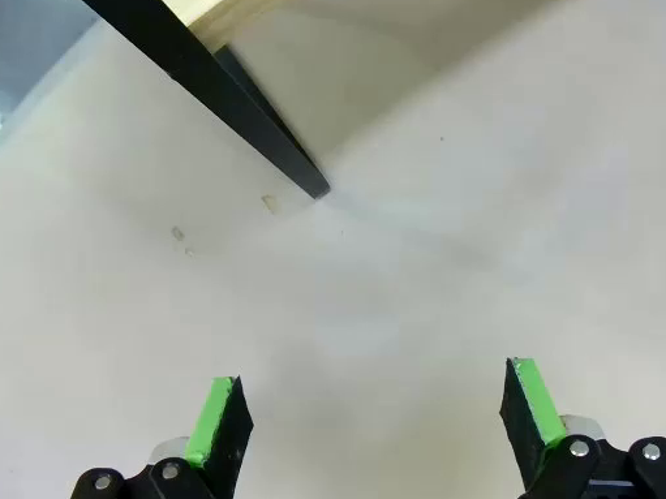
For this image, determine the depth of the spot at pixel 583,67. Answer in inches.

Looks like 9.1 inches.

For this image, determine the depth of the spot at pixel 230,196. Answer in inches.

Looks like 10.4 inches.

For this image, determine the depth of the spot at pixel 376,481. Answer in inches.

Looks like 9.1 inches.

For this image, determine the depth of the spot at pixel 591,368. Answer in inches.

Looks like 8.4 inches.

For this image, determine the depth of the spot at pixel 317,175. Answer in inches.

Looks like 9.1 inches.

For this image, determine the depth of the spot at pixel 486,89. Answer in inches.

Looks like 9.5 inches.

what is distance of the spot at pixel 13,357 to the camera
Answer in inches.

I'd say 11.4 inches.

